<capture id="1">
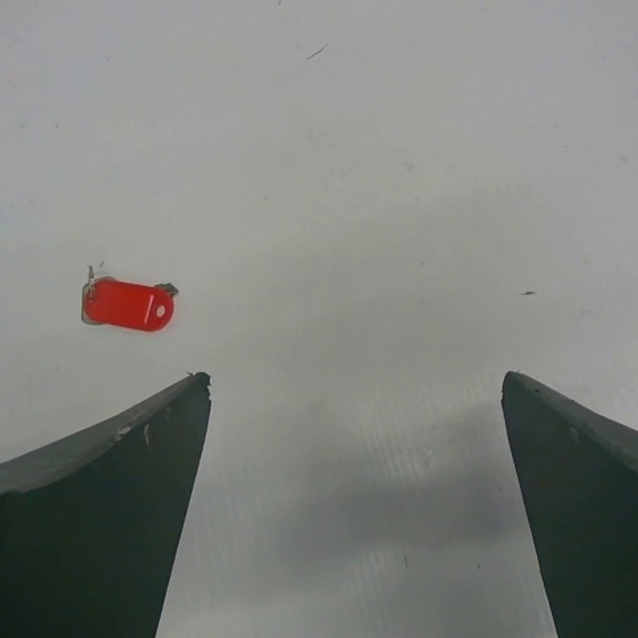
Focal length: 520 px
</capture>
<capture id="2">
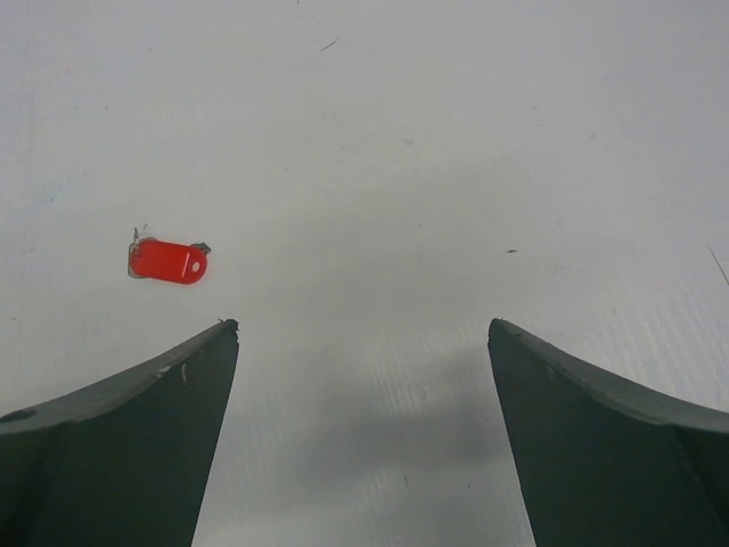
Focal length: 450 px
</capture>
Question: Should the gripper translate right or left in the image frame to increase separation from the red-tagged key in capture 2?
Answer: right

